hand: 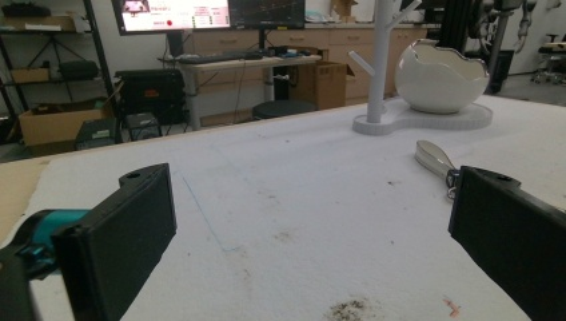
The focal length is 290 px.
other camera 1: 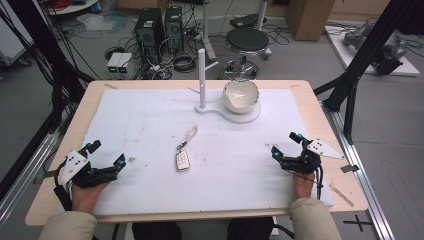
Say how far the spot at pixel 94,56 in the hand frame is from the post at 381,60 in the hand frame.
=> Close to 3.04 meters.
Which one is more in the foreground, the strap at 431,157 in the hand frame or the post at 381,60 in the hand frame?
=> That would be the strap.
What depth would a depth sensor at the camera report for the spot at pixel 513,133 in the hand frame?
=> Close to 0.41 meters.
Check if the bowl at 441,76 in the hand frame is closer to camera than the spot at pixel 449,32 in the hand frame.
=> yes
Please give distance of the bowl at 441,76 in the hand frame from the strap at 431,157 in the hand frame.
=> Best guess: 0.17 meters.
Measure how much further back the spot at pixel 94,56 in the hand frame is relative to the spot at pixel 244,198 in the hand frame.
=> I'd say 2.39 meters.
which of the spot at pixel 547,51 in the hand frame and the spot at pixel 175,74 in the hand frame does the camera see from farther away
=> The spot at pixel 547,51 in the hand frame is farther.
